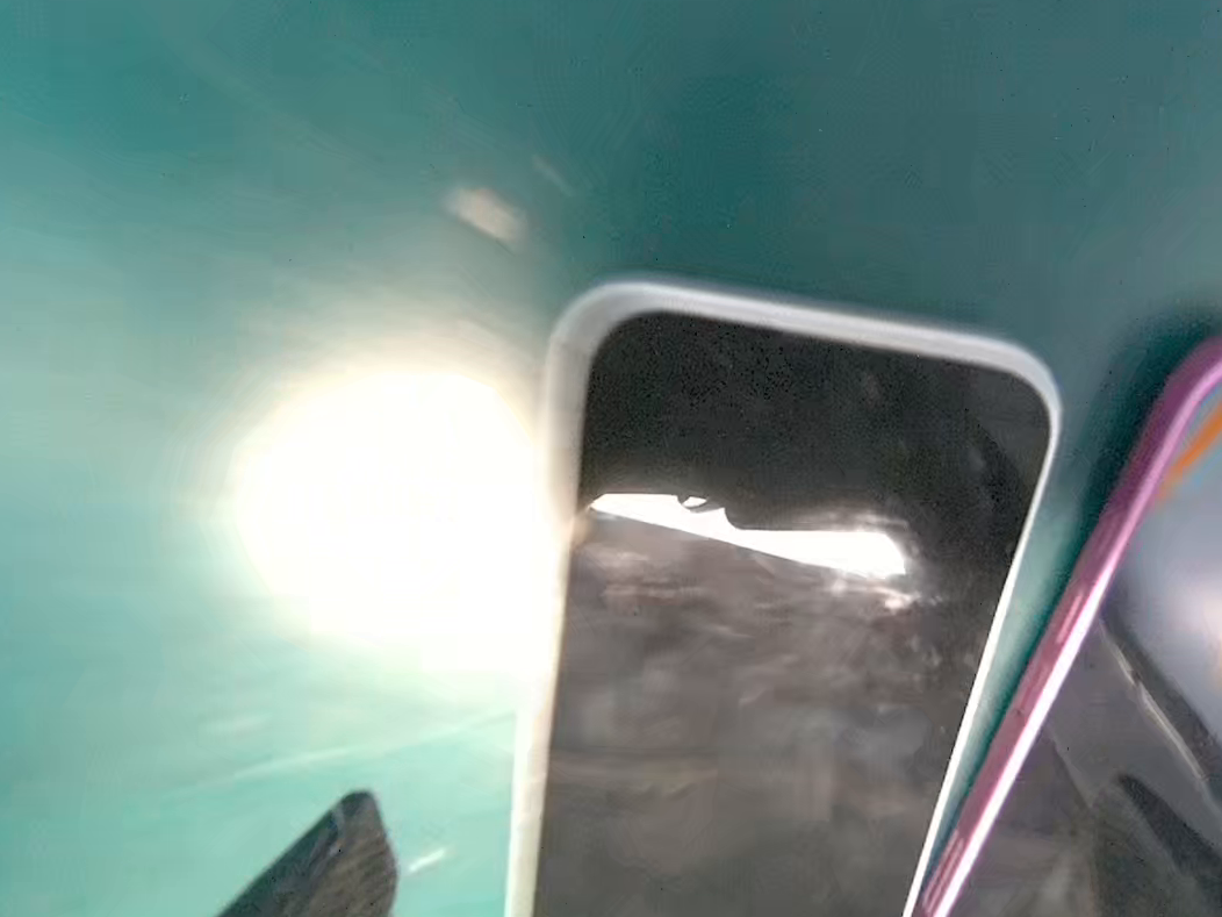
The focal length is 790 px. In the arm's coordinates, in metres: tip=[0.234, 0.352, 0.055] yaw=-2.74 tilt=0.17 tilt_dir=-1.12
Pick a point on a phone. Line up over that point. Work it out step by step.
Phone: at (799, 459)
Going straight down, the gripper lands at: (717, 629)
Gap right in the picture ≈ 0.013 m
Gap up in the picture ≈ 0.029 m
Picture right, in the arm's axes = (cos(yaw), sin(yaw)) = (cos(-2.74), sin(-2.74)) = (-0.920, -0.391)
Picture up, in the arm's axes = (-sin(yaw), cos(yaw)) = (0.391, -0.920)
Move = gap right · picture right + gap up · picture up = 0.013 · (-0.920, -0.391) + 0.029 · (0.391, -0.920) = (-0.001, -0.032) m
New position = tip + move = (0.234, 0.352) + (-0.001, -0.032) = (0.233, 0.320) m
Distance to move = √((-0.001)² + (-0.032)²) = 0.032 m
Lined up to begin with (within 0.02 m)? 0.032 ≥ 0.02, so no
